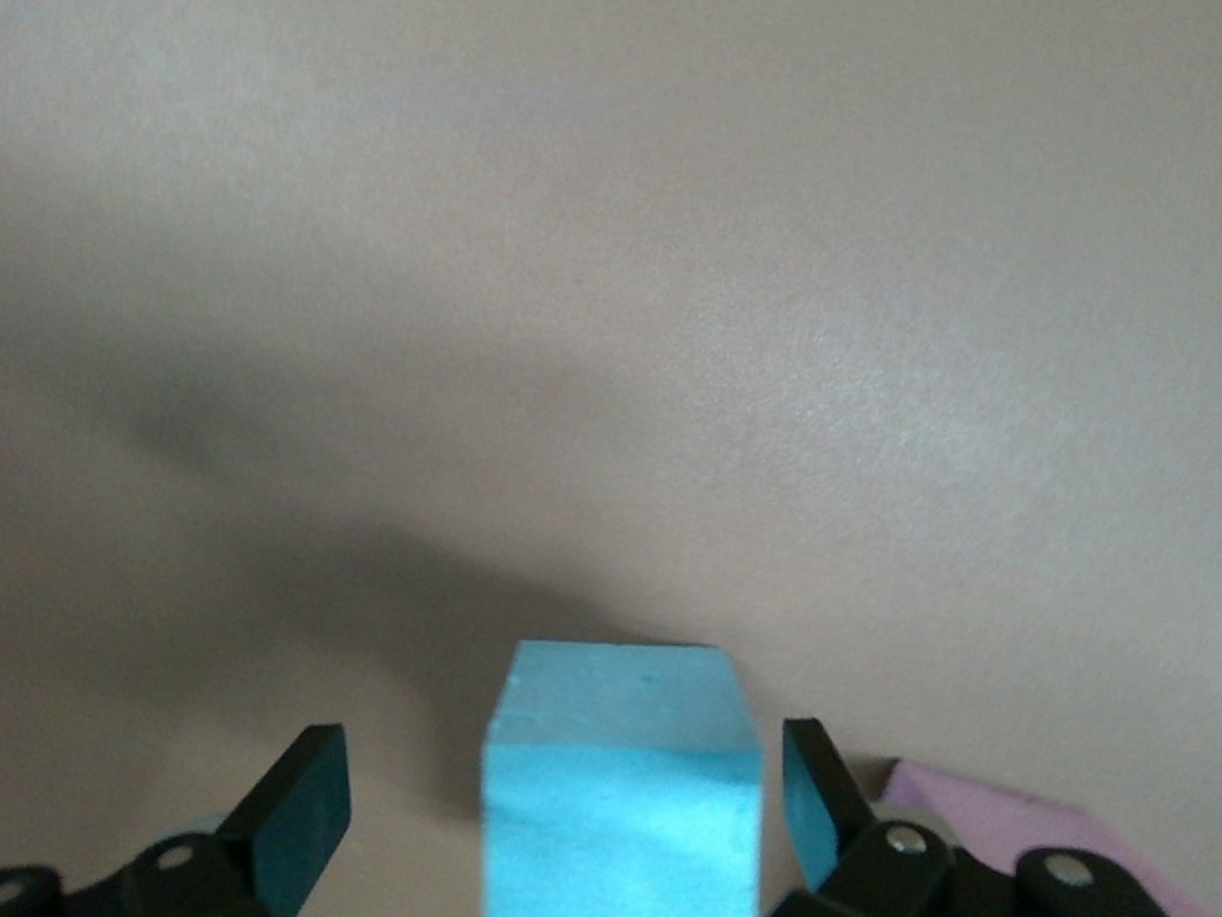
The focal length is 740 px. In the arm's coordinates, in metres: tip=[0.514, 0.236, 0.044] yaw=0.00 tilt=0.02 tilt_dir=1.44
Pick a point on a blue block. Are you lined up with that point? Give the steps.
Blue block: at (621, 749)
Going straight down, the gripper lands at: (566, 730)
Error right in the image: about 0.012 m
Error up in the image: about -0.002 m
Image right, in the arm's axes = (cos(yaw), sin(yaw)) = (cos(0.00), sin(0.00)) = (1.000, 0.000)
Image up, in the arm's axes = (-sin(yaw), cos(yaw)) = (0.000, 1.000)
Move = error right * image right + error up * image up = 0.012 * (1.000, 0.000) + (-0.002) * (0.000, 1.000) = (0.012, -0.002) m
Goal = tip + move = (0.514, 0.236) + (0.012, -0.002) = (0.526, 0.234) m
Length of the move = sqrt(0.012^2 + (-0.002)^2) = 0.012 m
Lined up (within 0.02 m)? 0.012 < 0.02, so yes
